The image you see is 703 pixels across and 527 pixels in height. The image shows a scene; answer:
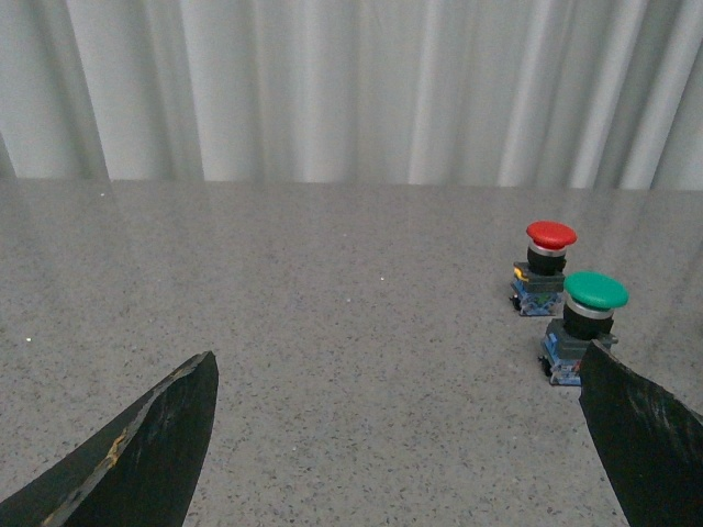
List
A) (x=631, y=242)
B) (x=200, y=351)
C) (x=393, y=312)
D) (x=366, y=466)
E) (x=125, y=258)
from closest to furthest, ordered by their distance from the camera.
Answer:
(x=366, y=466), (x=200, y=351), (x=393, y=312), (x=125, y=258), (x=631, y=242)

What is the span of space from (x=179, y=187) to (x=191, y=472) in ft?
2.18

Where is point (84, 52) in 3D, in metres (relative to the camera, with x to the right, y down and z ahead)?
(-0.370, -0.301, 0.601)

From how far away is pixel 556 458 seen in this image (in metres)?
0.26

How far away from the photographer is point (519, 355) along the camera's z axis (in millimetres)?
337

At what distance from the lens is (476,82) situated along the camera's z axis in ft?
2.10

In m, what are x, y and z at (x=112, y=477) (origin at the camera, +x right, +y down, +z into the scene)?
(-0.035, 0.030, 0.063)

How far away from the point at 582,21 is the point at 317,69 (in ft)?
1.23

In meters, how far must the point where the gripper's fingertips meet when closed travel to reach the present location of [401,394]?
0.21

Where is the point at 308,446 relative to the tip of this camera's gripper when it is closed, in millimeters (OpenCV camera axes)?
(-35, 84, 158)

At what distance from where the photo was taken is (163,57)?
0.63 metres

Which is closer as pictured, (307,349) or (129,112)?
(307,349)

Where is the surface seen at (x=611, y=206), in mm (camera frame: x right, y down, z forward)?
(378, -92, 633)

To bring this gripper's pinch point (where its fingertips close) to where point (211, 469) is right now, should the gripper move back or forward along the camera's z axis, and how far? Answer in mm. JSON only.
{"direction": "forward", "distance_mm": 144}

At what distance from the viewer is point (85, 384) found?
30.2 cm

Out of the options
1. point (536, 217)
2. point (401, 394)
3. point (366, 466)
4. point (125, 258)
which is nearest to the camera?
point (366, 466)

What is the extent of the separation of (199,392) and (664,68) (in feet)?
2.57

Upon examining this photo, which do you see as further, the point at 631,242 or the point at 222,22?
the point at 222,22

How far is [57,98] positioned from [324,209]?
0.45m

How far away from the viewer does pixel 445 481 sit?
0.24 metres

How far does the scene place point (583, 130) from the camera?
26.05 inches

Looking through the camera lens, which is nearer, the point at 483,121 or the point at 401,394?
the point at 401,394

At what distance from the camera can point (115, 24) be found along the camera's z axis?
0.60 meters

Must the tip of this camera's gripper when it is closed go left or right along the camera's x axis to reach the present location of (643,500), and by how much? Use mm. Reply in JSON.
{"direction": "right", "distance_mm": 45}

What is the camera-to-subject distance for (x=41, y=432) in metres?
0.27

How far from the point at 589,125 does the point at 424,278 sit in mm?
423

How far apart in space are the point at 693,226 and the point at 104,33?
0.83 meters
